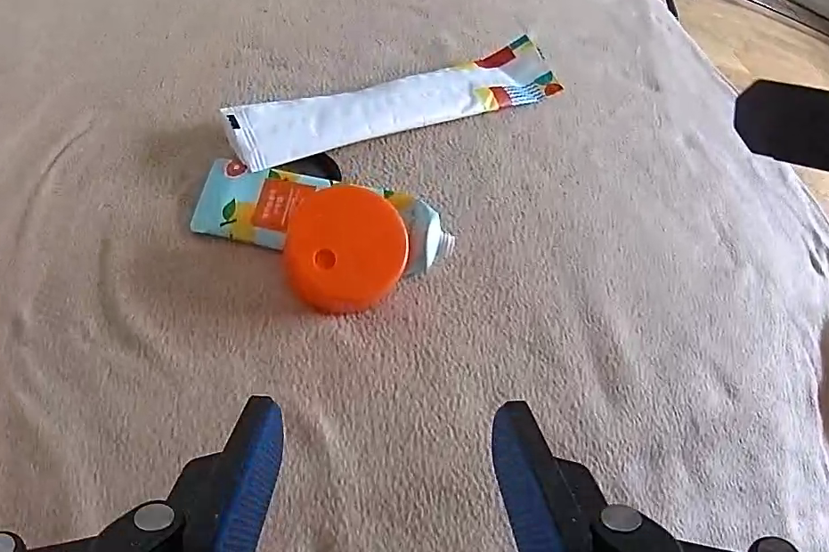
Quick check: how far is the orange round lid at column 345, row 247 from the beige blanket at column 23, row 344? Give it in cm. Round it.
About 13 cm.
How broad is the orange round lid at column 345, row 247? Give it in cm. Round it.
About 4 cm.
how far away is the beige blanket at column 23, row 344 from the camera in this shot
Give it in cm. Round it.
About 17 cm.
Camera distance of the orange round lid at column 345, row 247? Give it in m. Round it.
About 0.19 m.
